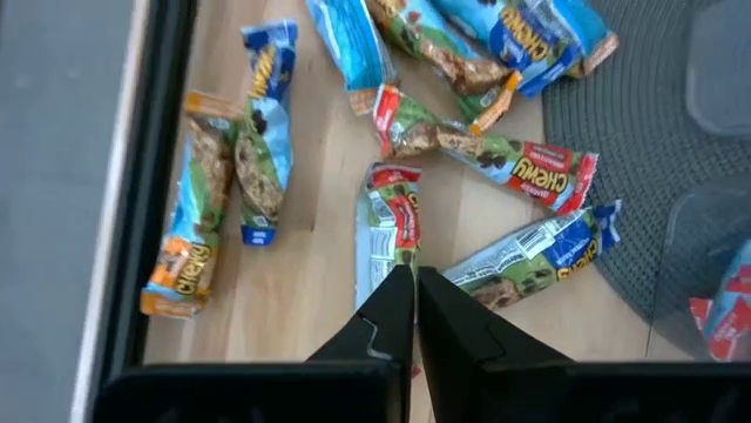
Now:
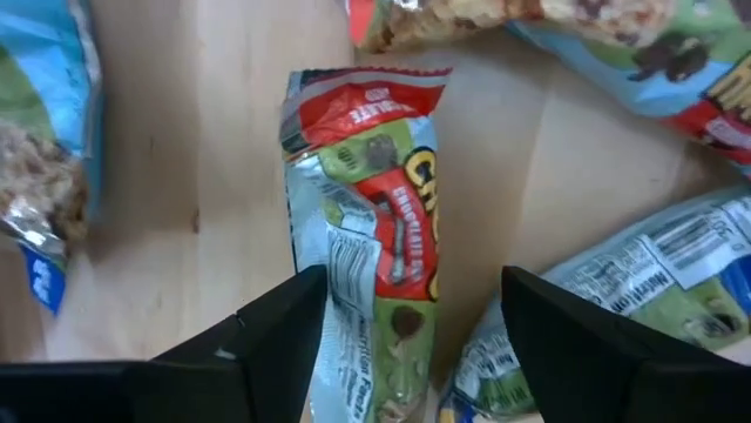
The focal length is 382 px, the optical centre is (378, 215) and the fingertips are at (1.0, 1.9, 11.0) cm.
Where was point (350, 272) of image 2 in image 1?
[383, 243]
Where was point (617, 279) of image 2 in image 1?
[501, 257]
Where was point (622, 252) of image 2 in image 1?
[505, 245]
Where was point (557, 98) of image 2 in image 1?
[468, 179]
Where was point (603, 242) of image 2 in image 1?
[498, 243]
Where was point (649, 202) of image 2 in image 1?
[519, 225]
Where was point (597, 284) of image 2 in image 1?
[493, 260]
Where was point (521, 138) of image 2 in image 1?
[454, 195]
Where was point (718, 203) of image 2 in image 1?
[543, 222]
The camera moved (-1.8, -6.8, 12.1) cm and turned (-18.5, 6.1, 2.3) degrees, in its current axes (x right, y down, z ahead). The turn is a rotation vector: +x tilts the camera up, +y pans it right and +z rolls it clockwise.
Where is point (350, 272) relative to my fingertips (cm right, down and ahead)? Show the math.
In image 1: (383, 243)
Lens distortion: small
With the camera's turn undone = (383, 243) rotated by (18.5, -6.1, -2.3) degrees = (340, 118)
Shift in y = 118 − 272 = -154 px
Pixels from centre = 118 − 215 = -97 px
Depth = (focal length × move down − pixels from centre × move ahead) ÷ shift = (382 × (-6.8) − (-97) × 12.1) ÷ (-154) = (-2597.6 − (-1173.7)) ÷ (-154) = -1423.9 ÷ (-154) = 9.2 cm
Right of the camera = (x − centre x) × depth ÷ focal length = (350 − 378) × 9.2 ÷ 382 = -0.7 cm
Down from the camera = (y − centre y) × depth ÷ focal length = (272 − 215) × 9.2 ÷ 382 = 1.4 cm
Offset = (right, down, depth) − fingertips = (-0.7, 1.4, 9.2) − (1.0, 1.9, 11.0) = (-1.7, -0.5, -1.8) cm
Between the fingers? maybe
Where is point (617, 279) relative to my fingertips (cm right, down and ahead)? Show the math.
In image 1: (501, 257)
Lens distortion: small
With the camera's turn undone = (501, 257) rotated by (18.5, -6.1, -2.3) degrees = (458, 129)
Shift in x = 458 − 617 = -159 px
Pixels from centre = 458 − 378 = 80 px
Depth = (focal length × move right − pixels from centre × move ahead) ÷ shift = (382 × (-1.8) − 80 × 12.1) ÷ (-159) = (-687.6 − 968) ÷ (-159) = -1655.6 ÷ (-159) = 10.4 cm
Right of the camera = (x − centre x) × depth ÷ focal length = (617 − 378) × 10.4 ÷ 382 = 6.5 cm
Down from the camera = (y − centre y) × depth ÷ focal length = (279 − 215) × 10.4 ÷ 382 = 1.7 cm
Offset = (right, down, depth) − fingertips = (6.5, 1.7, 10.4) − (1.0, 1.9, 11.0) = (5.5, -0.2, -0.6) cm
Between the fingers? no
